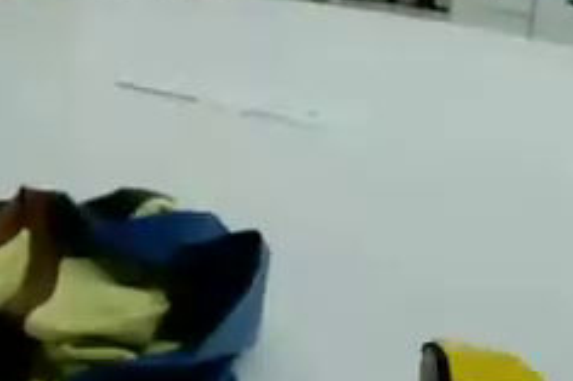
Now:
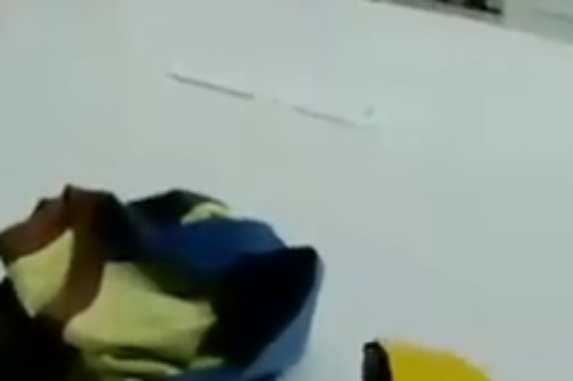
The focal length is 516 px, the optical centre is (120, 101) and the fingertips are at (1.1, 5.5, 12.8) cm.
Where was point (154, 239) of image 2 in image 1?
[106, 233]
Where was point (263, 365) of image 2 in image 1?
[216, 346]
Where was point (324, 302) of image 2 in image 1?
[274, 286]
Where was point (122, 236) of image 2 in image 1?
[76, 233]
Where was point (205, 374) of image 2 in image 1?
[162, 358]
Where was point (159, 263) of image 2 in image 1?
[112, 256]
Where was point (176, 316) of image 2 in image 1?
[130, 305]
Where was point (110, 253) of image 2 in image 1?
[65, 250]
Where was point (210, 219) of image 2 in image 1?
[158, 213]
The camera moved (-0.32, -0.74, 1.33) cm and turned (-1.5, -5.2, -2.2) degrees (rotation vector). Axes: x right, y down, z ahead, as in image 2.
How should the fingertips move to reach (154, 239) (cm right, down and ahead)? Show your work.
In image 1: (106, 233)
Lens distortion: small
Without the rotation = (106, 233) rotated by (1.5, 5.2, 2.2) degrees = (148, 219)
Shift in y = 219 - 239 = -20 px
Pixels from centre = 219 - 101 = 118 px
Depth = (focal length * move down - pixels from centre * move ahead) / shift = (516 * (-0.74) - 118 * 1.33) / (-20) = (-381.84 - 156.94) / (-20) = -538.78 / (-20) = 26.9 cm
Right of the camera ≈ 1.8 cm
Down from the camera ≈ 7.4 cm
Offset = (right, down, depth) - fingertips = (1.8, 7.4, 26.9) - (1.1, 5.5, 12.8) = (0.7, 1.9, 14.1) cm
If I closed now, would that point be between the fingertips? no
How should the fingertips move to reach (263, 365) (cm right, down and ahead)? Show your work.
In image 1: (216, 346)
Lens distortion: too large to triangulate
Estimated depth ≈ 19.8 cm
Right of the camera ≈ 6.2 cm
Down from the camera ≈ 11.5 cm
Offset = (right, down, depth) - fingertips = (6.2, 11.5, 19.8) - (1.1, 5.5, 12.8) = (5.1, 6.0, 7.0) cm
If I closed now, would that point be between the fingertips? no
